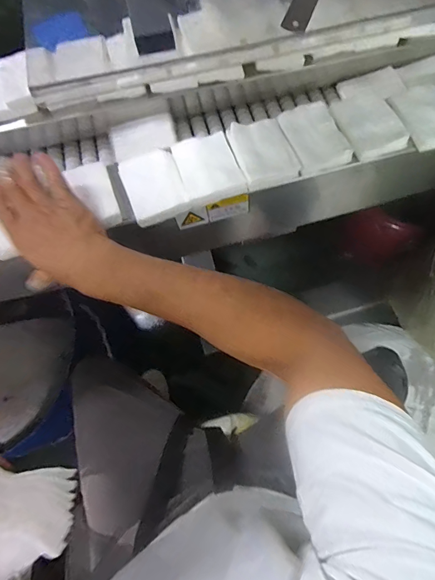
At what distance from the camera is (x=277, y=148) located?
1.509 feet

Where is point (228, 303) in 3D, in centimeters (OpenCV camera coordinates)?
(1.1, 1.2, 36.2)

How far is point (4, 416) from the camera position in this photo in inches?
31.05

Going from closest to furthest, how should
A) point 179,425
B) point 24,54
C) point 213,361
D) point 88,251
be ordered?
point 88,251
point 24,54
point 179,425
point 213,361

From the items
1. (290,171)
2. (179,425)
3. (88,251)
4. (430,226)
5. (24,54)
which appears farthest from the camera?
(430,226)

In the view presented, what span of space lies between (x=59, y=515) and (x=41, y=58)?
57.3 centimetres

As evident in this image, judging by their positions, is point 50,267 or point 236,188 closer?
point 50,267

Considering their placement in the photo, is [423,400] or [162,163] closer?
[162,163]

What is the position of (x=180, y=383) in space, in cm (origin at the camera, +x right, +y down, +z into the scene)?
(-14.9, 37.6, 160.6)

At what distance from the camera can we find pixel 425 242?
118.5 centimetres

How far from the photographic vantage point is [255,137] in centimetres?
46.5

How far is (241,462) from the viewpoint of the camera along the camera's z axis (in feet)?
2.028

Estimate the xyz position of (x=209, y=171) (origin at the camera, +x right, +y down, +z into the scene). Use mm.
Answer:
(-10, -154, 456)

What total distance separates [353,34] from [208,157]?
319 millimetres

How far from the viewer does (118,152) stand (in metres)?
0.555

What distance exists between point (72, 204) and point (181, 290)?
0.565 feet

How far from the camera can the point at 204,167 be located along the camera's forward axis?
1.506 ft

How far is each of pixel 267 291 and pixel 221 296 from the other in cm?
4.5

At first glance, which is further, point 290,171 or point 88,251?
point 290,171

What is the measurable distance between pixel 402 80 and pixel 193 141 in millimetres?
372

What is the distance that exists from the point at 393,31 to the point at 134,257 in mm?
539

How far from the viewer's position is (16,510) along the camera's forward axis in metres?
0.231

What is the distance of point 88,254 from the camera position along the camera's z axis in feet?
1.269
